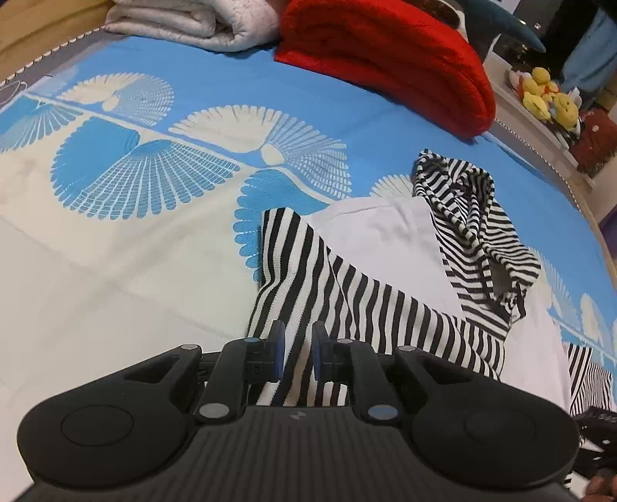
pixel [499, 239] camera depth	41 centimeters
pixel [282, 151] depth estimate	38 centimeters
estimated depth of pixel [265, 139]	38 centimeters
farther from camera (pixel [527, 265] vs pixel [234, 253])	Pixel [527, 265]
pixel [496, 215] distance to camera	44 centimeters
